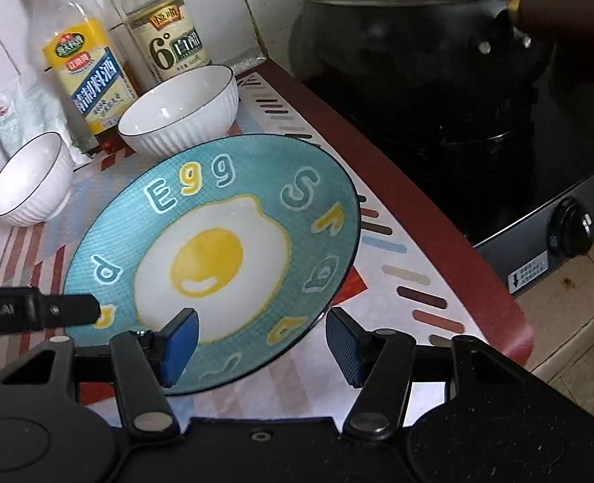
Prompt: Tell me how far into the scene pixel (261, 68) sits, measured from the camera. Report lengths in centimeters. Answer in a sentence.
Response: Seen from the camera, pixel (261, 68) lies at a depth of 42.3 centimeters.

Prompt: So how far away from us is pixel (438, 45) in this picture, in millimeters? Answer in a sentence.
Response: Relative to the camera, pixel (438, 45) sits at a depth of 215 millimeters.

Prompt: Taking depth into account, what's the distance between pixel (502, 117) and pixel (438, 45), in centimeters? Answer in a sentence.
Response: As the crow flies, pixel (502, 117) to pixel (438, 45) is 9.1 centimeters.

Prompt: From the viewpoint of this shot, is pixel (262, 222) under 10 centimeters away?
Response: no

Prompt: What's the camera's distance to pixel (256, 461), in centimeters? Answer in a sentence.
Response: The estimated depth of pixel (256, 461) from the camera is 4.9 centimeters.

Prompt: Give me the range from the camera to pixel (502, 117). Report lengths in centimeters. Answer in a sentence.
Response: The estimated depth of pixel (502, 117) from the camera is 25.7 centimeters.

